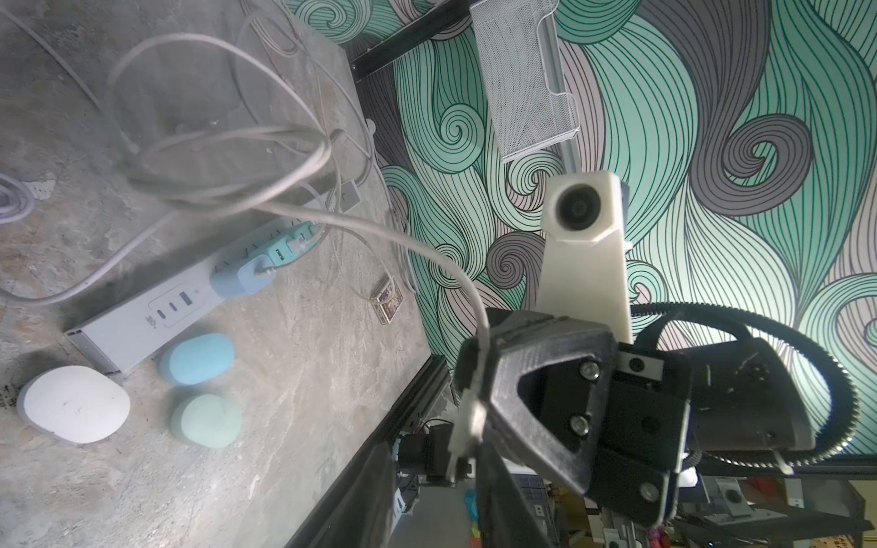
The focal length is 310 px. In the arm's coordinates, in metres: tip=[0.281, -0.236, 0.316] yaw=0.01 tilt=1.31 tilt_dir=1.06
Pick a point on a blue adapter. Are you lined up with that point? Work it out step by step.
Blue adapter: at (243, 279)
Going straight down, the gripper lands at: (433, 453)
Offset right in the image ~ 0.047 m, after correcting for the viewing angle (in raw pixels, the point is left of the landing spot)
Offset up in the image ~ 0.148 m
Image right, in the arm's axes = (cos(yaw), sin(yaw)) = (cos(0.01), sin(0.01)) = (1.000, 0.010)
Image up, in the arm's axes = (-sin(yaw), cos(yaw)) = (-0.010, 1.000)
Move = offset right * image right + offset up * image up = 0.047 * (1.000, 0.010) + 0.148 * (-0.010, 1.000) = (0.046, 0.148) m
Goal = tip + move = (0.281, -0.236) + (0.046, 0.148) = (0.327, -0.088) m
Length of the move = sqrt(0.046**2 + 0.148**2) = 0.155 m
Lined up (within 0.02 m)? 0.155 >= 0.02, so no
